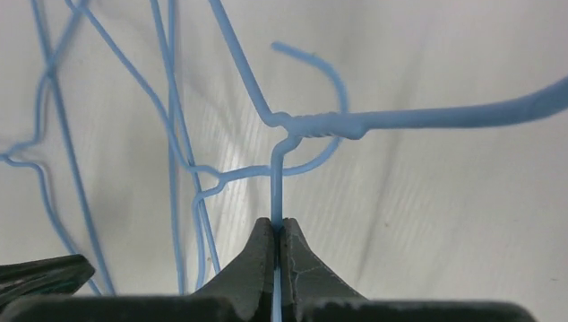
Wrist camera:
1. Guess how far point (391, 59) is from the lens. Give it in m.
~0.247 m
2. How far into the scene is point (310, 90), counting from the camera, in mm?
~257 mm
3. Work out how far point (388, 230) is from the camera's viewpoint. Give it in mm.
~256 mm
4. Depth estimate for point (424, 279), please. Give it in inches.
~10.1 in
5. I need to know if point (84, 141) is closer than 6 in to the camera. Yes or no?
no
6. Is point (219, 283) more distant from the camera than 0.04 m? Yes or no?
yes
